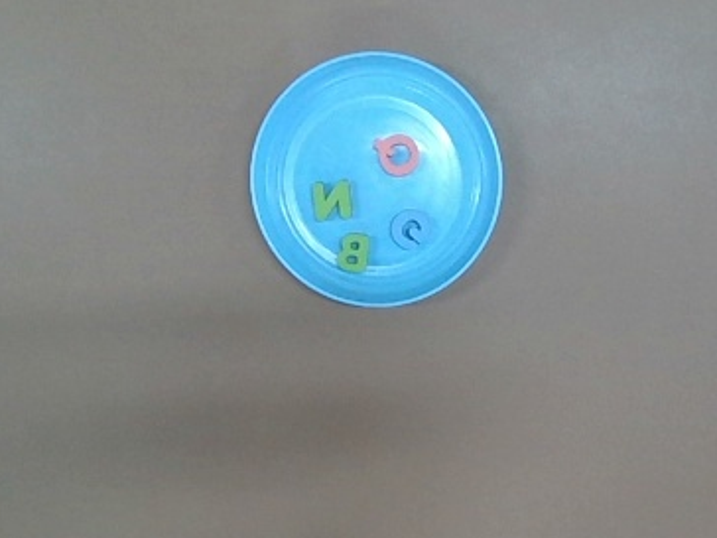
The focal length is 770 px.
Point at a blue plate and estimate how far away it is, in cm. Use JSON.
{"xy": [316, 134], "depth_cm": 61.3}
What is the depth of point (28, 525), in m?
0.678
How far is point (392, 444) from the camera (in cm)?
65.8
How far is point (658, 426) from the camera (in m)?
0.650
